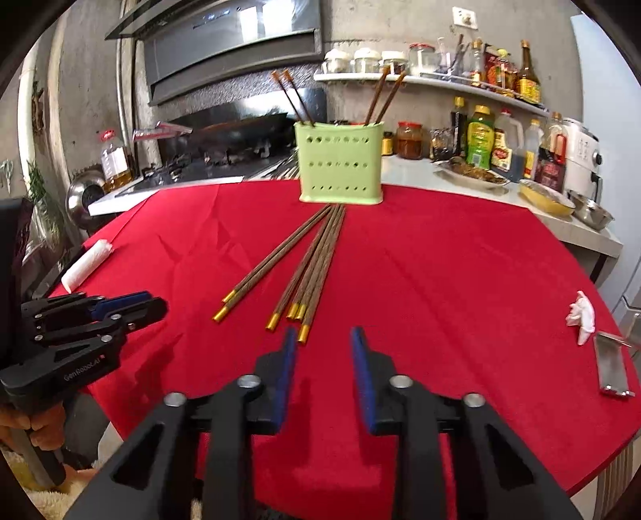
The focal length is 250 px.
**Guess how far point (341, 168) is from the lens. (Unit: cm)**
36.7cm

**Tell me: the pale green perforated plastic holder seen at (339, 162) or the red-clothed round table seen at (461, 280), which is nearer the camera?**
the red-clothed round table

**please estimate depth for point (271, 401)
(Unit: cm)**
7.1cm

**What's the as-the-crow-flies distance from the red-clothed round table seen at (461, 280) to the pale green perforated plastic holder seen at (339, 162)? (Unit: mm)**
254mm

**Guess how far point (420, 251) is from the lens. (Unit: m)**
0.277m

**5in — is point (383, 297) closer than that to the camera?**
no

